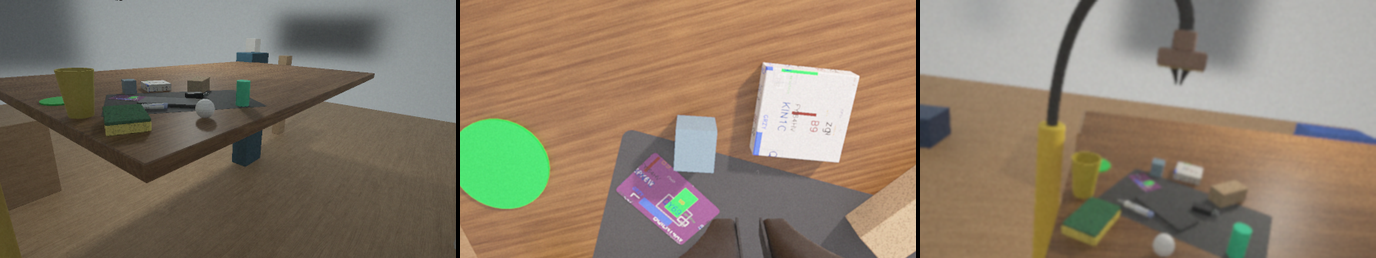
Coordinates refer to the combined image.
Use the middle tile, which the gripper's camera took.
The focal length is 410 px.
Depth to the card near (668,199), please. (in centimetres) Approx. 38.0 cm
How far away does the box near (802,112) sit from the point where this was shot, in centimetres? Approx. 33.0 cm
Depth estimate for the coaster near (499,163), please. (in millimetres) Approx. 367 mm
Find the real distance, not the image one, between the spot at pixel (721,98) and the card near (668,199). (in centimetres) Approx. 10.8 cm
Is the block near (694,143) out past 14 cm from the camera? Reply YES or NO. YES
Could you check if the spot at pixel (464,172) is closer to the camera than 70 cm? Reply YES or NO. YES
